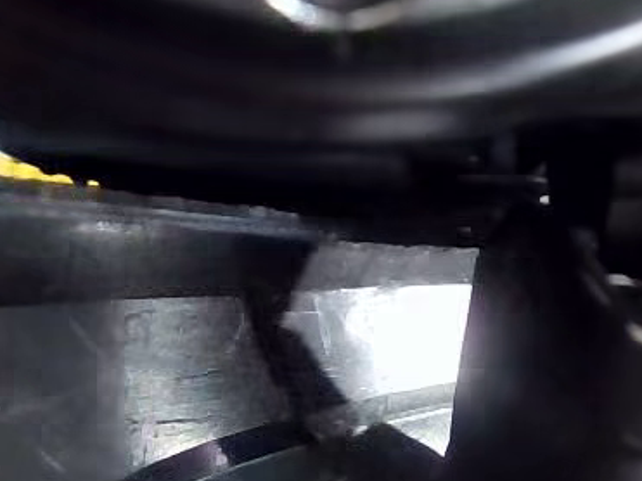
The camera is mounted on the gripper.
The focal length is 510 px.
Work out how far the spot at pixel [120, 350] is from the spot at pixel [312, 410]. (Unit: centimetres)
3.6 centimetres.
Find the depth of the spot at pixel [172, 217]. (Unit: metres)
0.072 metres.
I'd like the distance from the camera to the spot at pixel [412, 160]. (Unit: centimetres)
6.2 centimetres.
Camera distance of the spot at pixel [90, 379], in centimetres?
7.9 centimetres.
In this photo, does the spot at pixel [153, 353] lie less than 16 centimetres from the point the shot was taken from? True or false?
True.
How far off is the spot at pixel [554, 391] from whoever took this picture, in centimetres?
5.2 centimetres.
